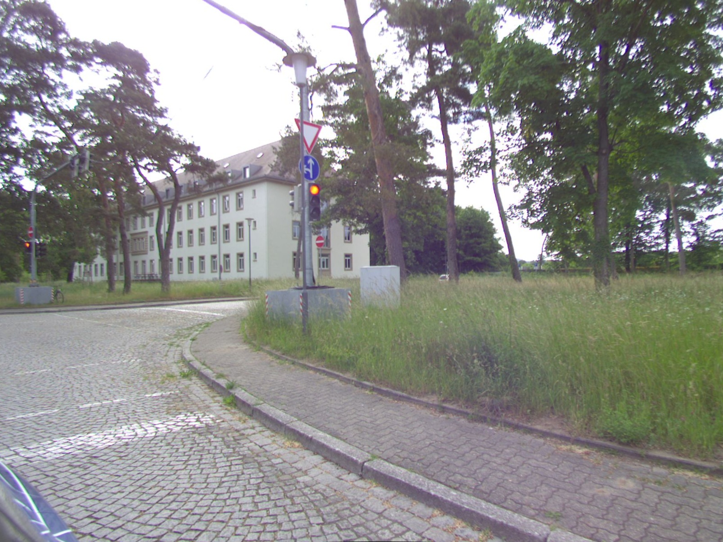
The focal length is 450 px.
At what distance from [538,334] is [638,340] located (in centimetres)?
122

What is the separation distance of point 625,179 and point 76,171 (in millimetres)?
27800

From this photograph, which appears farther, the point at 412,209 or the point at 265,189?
the point at 265,189

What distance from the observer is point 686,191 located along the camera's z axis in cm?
3718

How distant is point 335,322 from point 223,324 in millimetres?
7819

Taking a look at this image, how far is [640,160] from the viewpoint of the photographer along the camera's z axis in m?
18.2

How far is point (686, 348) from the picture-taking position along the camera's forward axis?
4.09m

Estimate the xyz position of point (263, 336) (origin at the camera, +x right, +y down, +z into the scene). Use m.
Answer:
(-2.01, 1.32, 9.38)

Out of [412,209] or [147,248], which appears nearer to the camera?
[412,209]

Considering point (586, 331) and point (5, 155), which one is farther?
point (5, 155)

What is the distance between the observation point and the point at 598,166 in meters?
19.0

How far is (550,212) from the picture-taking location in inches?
703

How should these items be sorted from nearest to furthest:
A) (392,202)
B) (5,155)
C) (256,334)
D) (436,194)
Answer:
(256,334) < (392,202) < (436,194) < (5,155)

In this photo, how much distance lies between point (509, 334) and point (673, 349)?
1590 millimetres

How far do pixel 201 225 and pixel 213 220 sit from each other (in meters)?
3.07

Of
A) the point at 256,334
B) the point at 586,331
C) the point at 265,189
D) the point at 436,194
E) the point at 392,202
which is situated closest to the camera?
the point at 586,331

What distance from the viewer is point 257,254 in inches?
2000

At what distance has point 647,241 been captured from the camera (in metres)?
76.8

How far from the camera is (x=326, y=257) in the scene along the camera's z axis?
186 ft

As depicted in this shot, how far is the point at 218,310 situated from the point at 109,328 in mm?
6737

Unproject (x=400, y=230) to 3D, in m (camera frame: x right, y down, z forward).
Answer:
(1.46, -1.48, 16.72)

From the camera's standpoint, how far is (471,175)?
18197 mm

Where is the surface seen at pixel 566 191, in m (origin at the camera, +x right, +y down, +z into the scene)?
(8.39, -3.16, 18.07)
